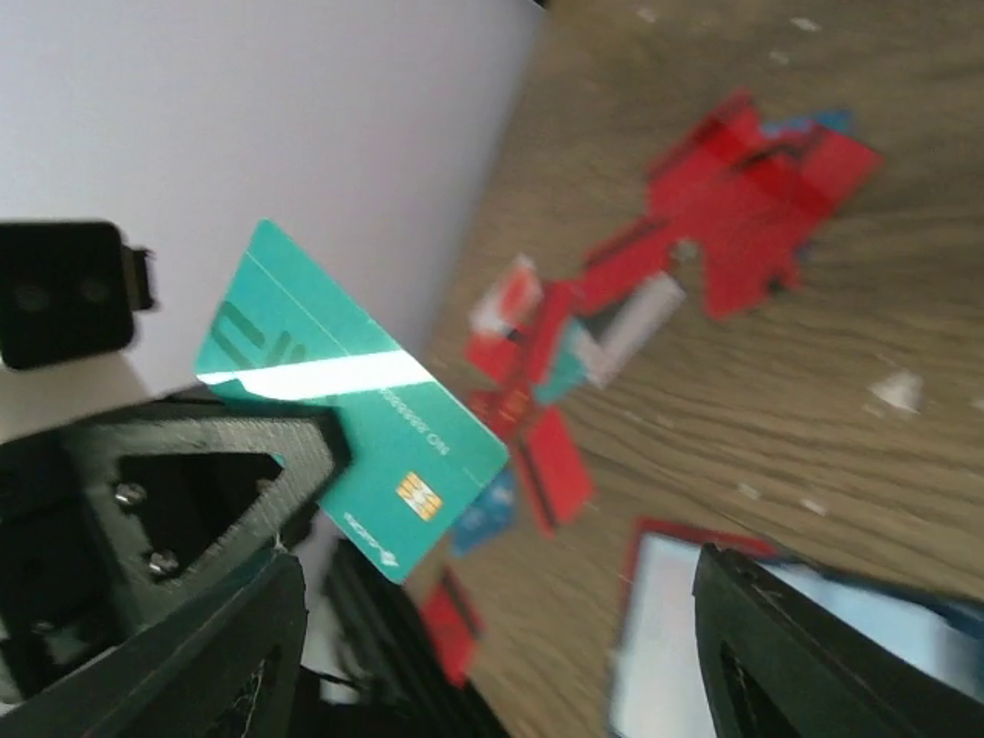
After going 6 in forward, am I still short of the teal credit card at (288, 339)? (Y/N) N
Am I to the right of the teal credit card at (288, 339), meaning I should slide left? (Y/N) Y
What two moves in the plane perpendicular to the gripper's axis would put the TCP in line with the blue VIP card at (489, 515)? left 0.2 in, then down 9.1 in
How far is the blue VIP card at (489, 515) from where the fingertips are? ~15.0 in
